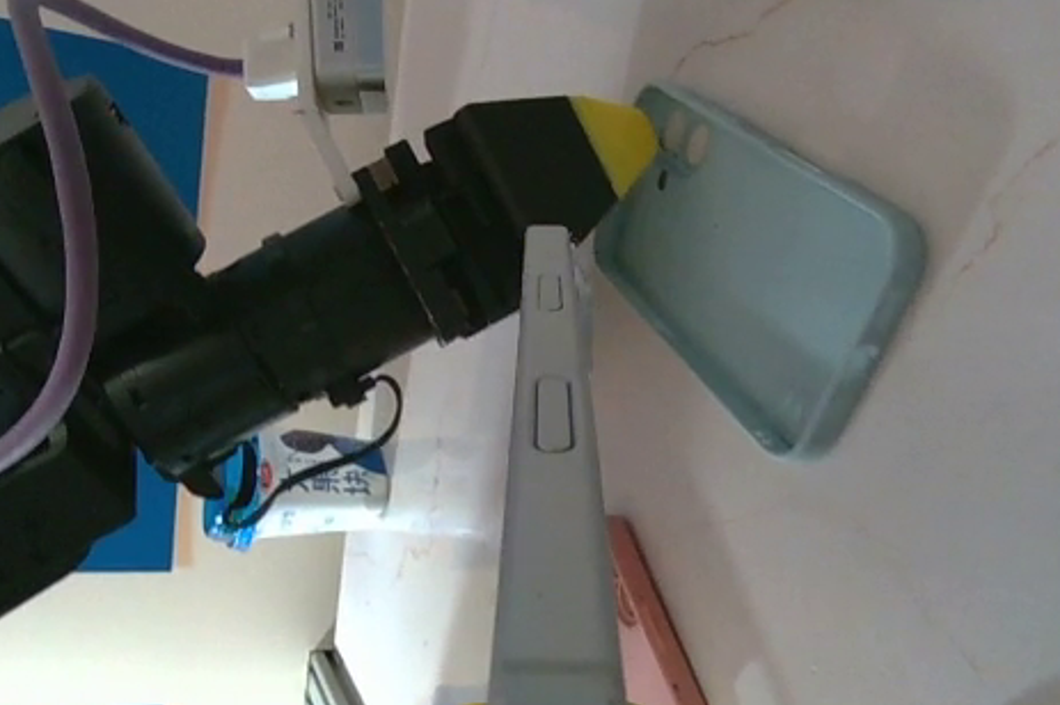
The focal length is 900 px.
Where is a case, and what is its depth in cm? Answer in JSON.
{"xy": [763, 289], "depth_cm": 27.4}
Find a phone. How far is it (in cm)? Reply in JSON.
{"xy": [557, 566], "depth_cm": 8.0}
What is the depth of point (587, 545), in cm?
8.2
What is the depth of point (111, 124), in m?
0.253
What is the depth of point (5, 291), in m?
0.256
